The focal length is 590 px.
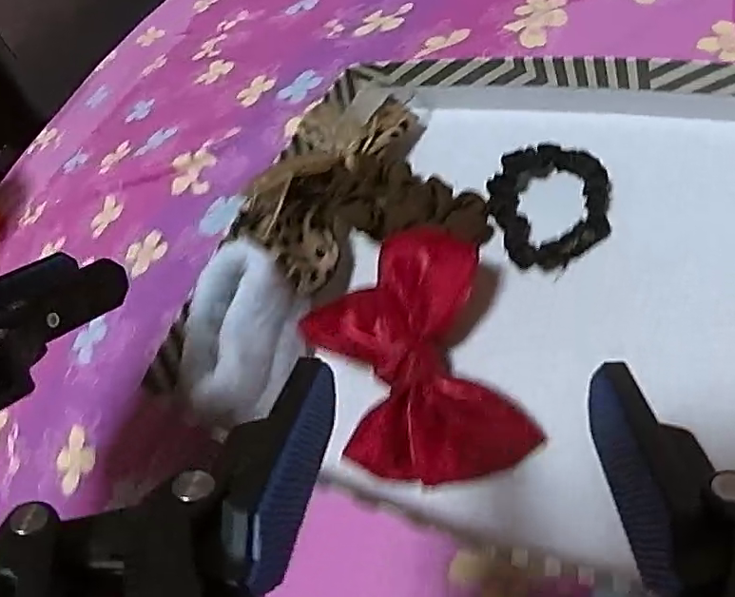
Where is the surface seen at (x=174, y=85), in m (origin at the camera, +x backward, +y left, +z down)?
(-0.537, 0.201, -0.207)

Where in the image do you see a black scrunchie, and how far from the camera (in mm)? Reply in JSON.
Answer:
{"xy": [551, 205], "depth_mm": 259}

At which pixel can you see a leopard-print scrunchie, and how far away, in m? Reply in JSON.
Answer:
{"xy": [331, 220], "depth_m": 0.287}

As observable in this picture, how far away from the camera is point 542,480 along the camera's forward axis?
0.197m

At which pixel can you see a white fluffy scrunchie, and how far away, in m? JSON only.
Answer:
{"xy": [241, 334], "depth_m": 0.243}

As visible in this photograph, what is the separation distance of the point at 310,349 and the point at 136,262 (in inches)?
7.20

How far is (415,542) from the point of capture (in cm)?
20.6

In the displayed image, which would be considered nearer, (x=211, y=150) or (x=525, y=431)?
(x=525, y=431)

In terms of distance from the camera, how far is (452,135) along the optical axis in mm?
315

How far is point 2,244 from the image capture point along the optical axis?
0.518m

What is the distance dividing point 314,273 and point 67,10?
1195 millimetres

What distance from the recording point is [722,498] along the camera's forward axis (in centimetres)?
7.2

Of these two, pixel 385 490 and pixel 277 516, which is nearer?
pixel 277 516

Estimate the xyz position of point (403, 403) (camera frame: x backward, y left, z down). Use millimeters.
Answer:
(-218, -13, 40)

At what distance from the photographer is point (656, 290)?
0.702 feet

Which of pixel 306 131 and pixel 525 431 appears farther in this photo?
pixel 306 131

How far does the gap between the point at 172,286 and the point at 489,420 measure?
0.228 metres

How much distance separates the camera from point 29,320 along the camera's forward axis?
0.549 feet

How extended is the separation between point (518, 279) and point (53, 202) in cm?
46.8

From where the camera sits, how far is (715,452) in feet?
0.563

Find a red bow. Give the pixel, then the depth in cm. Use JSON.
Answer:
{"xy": [431, 362], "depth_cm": 22.5}
